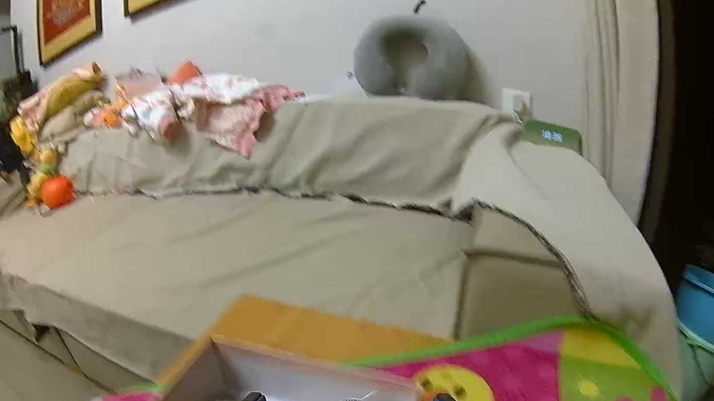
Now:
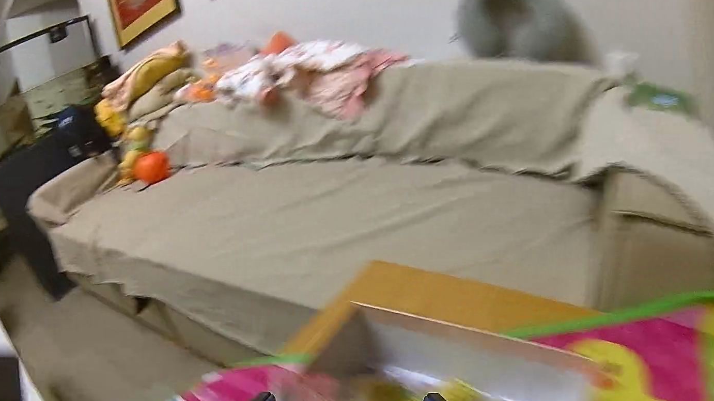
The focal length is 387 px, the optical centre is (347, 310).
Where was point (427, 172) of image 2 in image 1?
[312, 206]
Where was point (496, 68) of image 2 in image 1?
[386, 105]
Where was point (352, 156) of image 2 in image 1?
[243, 189]
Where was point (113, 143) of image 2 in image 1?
[25, 163]
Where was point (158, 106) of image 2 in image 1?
[69, 129]
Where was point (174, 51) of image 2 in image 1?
[89, 73]
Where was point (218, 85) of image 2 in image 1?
[125, 112]
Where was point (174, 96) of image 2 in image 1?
[84, 120]
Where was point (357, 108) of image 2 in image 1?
[252, 142]
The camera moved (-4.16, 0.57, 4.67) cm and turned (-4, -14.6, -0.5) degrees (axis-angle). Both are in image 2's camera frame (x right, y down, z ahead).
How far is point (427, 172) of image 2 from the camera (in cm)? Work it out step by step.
In image 1: (312, 206)
Lens distortion: too large to triangulate
Depth by eye ≈ 90.4 cm
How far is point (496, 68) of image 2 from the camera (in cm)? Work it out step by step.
In image 1: (386, 105)
Lens distortion: too large to triangulate
Depth by eye ≈ 78.5 cm
